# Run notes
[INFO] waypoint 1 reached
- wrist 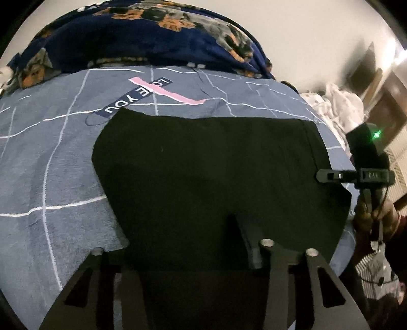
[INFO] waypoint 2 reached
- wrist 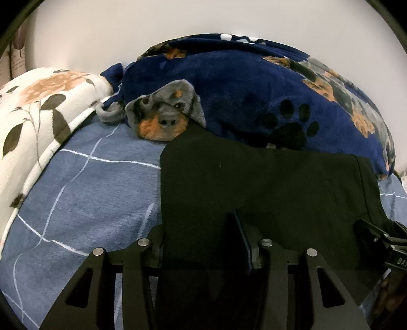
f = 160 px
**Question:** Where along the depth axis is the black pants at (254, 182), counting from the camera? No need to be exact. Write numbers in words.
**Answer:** thirteen centimetres

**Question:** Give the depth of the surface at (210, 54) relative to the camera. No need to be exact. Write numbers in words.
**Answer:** nineteen centimetres

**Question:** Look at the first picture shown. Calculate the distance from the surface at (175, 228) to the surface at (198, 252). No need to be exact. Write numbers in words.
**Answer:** two centimetres

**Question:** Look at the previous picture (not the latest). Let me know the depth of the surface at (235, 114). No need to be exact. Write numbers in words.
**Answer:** twenty-four centimetres

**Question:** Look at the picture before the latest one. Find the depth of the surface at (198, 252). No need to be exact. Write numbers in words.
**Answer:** nine centimetres

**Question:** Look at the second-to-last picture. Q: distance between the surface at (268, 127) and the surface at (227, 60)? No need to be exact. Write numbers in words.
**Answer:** twenty-six centimetres

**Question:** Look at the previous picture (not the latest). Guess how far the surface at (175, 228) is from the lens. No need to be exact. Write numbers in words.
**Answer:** ten centimetres

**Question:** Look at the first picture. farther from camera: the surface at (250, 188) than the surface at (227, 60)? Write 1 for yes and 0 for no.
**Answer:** 0

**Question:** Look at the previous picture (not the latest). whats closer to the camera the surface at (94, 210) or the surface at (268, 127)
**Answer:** the surface at (94, 210)

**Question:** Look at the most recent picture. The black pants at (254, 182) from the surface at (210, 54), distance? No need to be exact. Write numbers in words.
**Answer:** twenty centimetres

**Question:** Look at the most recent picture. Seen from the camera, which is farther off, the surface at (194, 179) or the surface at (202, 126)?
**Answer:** the surface at (202, 126)

